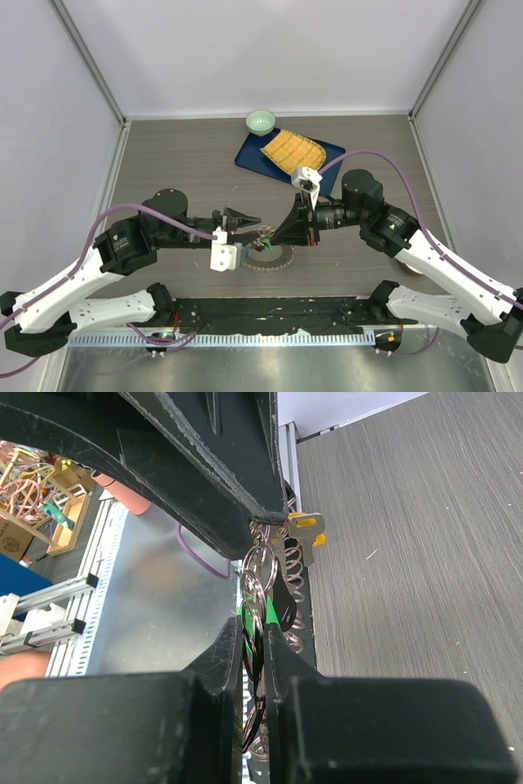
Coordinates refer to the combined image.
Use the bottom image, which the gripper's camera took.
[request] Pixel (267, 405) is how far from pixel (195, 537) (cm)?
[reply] Best guess: 56.9 centimeters.
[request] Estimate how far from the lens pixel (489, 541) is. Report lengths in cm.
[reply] It's 41.4 centimeters away.
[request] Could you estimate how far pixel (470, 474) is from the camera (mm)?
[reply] Its depth is about 470 millimeters.
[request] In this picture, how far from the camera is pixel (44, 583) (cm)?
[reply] The depth is 216.2 centimeters.
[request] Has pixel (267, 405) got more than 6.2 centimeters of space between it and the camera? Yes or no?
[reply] yes
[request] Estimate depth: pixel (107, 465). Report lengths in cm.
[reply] It's about 13.7 centimeters away.
